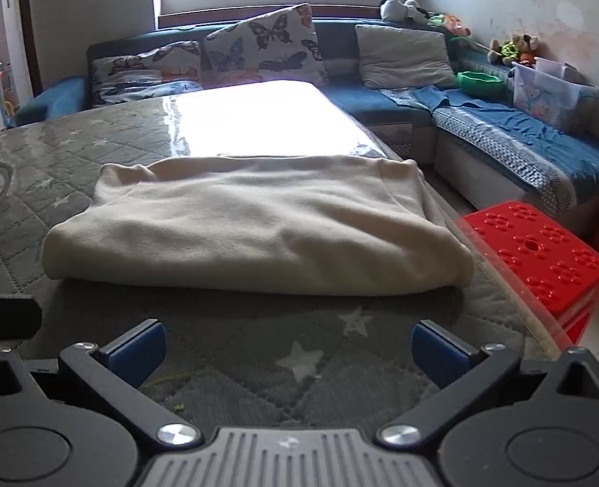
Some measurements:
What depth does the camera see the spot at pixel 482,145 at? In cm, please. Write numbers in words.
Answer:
one hundred thirty-seven centimetres
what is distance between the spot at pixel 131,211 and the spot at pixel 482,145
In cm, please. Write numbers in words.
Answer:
one hundred forty-five centimetres
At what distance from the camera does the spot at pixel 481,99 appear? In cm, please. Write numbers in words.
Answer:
one hundred seventy-three centimetres
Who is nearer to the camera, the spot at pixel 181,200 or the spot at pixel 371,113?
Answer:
the spot at pixel 181,200
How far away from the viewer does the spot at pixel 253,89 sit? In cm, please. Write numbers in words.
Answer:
sixty-four centimetres
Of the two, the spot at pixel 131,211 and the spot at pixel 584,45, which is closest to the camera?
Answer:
the spot at pixel 131,211
